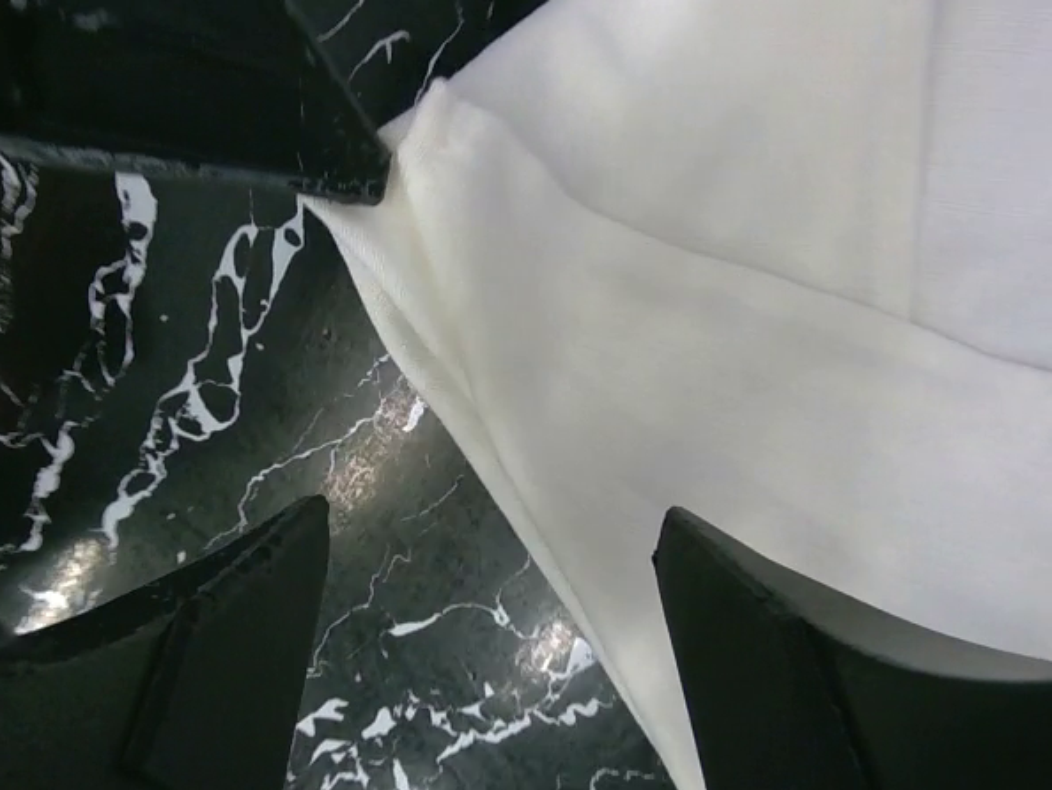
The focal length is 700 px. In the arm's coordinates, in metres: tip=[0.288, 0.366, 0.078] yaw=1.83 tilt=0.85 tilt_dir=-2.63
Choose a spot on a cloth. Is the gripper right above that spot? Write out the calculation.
Cloth: pixel (707, 257)
Spot straight below the gripper: (540, 488)
Error right in the image ≈ 0.047 m
Error up in the image ≈ 0.064 m
Image right, in the arm's axes = (cos(yaw), sin(yaw)) = (cos(1.83), sin(1.83)) = (-0.256, 0.967)
Image up, in the arm's axes = (-sin(yaw), cos(yaw)) = (-0.967, -0.256)
Move = error right · image right + error up · image up = 0.047 · (-0.256, 0.967) + 0.064 · (-0.967, -0.256) = (-0.074, 0.029) m
Target = tip + move = (0.288, 0.366) + (-0.074, 0.029) = (0.214, 0.395) m
Distance to move = √((-0.074)² + 0.029²) = 0.079 m
Lined up (within 0.02 m)? 0.079 ≥ 0.02, so no
